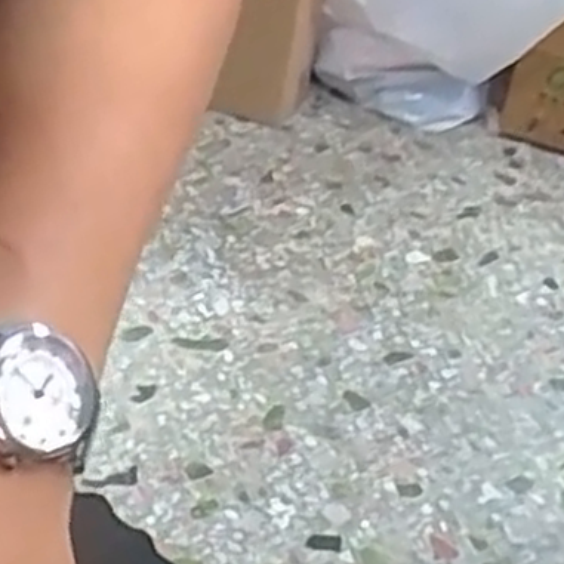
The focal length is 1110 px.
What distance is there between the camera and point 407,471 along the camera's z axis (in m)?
1.266

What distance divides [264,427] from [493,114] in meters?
0.895

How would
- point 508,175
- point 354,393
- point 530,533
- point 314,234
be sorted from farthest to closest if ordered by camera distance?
point 508,175
point 314,234
point 354,393
point 530,533

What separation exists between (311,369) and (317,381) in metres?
0.024

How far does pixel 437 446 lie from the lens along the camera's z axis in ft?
4.300

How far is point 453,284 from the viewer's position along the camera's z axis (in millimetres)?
1571

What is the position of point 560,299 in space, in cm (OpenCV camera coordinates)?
(38.6, 2.7, 161.1)

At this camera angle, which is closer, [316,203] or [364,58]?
[316,203]

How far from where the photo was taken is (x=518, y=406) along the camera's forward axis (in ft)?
4.621

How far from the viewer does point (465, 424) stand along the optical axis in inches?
52.90

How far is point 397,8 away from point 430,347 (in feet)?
2.059

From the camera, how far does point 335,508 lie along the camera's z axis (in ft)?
3.940

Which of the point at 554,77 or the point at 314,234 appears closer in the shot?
the point at 314,234

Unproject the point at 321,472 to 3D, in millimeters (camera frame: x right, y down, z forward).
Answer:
(44, 214, 1240)

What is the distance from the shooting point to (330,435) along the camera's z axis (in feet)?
4.254

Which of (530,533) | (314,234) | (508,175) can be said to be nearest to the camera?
(530,533)

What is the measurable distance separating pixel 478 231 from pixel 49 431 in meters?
1.506

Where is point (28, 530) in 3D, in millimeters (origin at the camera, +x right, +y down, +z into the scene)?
(-58, 57, 248)

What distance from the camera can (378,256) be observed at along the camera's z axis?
1602 millimetres

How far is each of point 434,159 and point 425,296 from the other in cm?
42.0

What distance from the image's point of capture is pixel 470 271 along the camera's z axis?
63.52 inches

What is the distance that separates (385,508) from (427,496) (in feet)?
0.194

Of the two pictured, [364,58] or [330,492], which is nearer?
[330,492]
